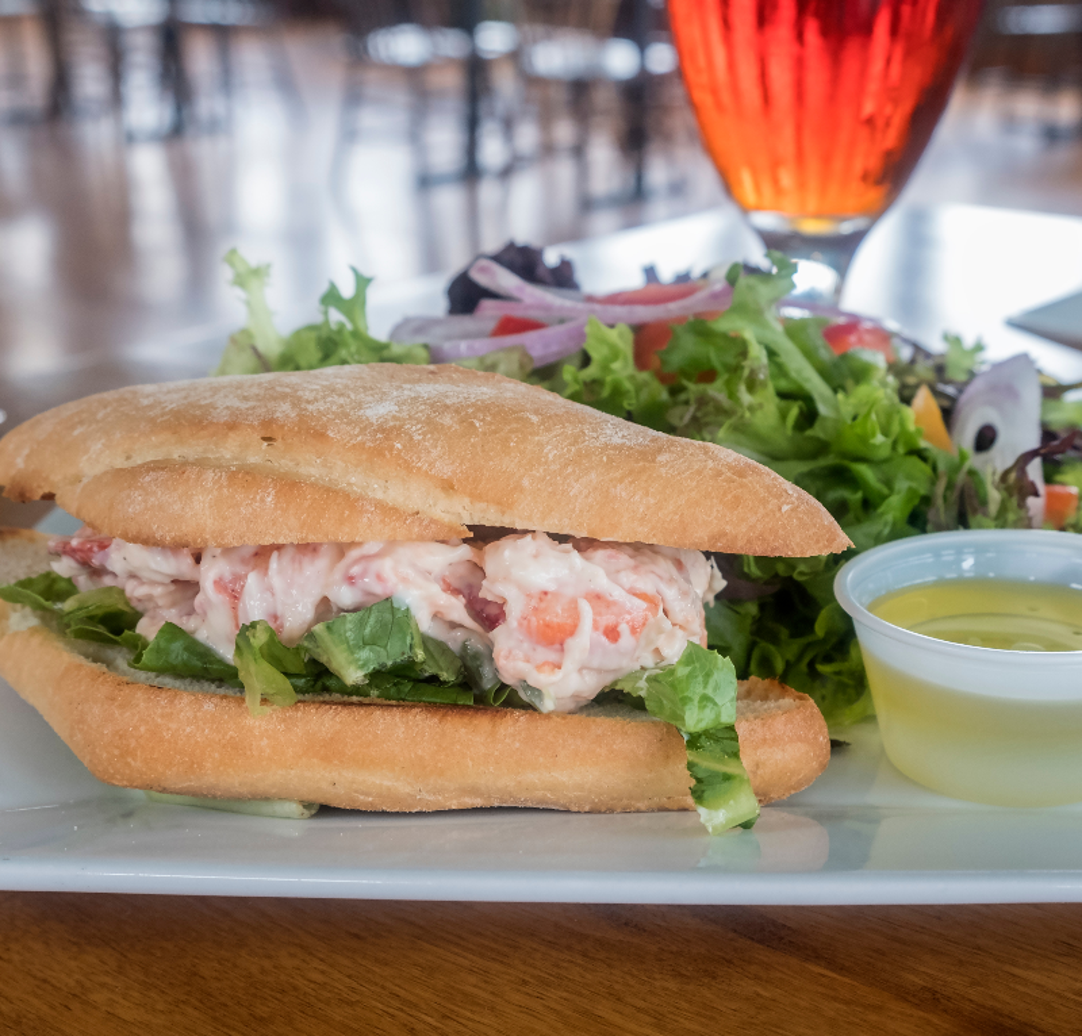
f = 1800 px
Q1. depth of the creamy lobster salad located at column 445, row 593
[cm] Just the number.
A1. 30.7

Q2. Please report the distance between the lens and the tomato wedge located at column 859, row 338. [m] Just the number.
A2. 0.409

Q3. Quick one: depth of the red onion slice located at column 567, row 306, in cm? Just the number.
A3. 41.4

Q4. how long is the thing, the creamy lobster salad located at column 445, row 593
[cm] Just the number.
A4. 11.0

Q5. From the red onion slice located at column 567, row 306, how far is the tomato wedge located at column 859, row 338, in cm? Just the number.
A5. 6.7

